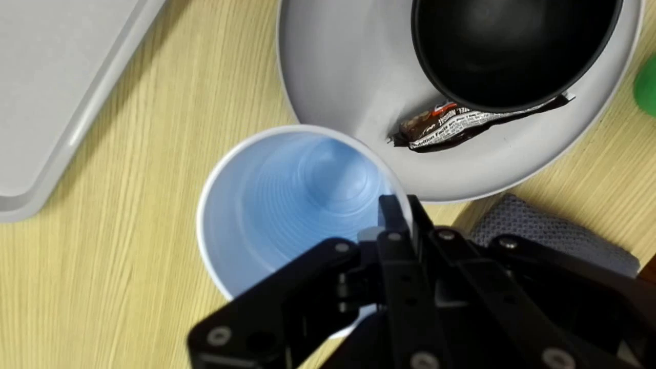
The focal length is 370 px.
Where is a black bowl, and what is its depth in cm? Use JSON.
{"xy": [506, 50], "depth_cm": 27.7}
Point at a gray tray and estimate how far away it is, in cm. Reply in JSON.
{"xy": [69, 40], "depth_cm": 29.1}
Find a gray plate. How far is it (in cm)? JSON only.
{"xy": [359, 87], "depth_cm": 30.5}
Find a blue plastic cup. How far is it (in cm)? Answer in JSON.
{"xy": [260, 192], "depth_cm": 20.8}
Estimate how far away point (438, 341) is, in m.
0.074
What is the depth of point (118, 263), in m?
0.390
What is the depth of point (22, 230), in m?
0.373
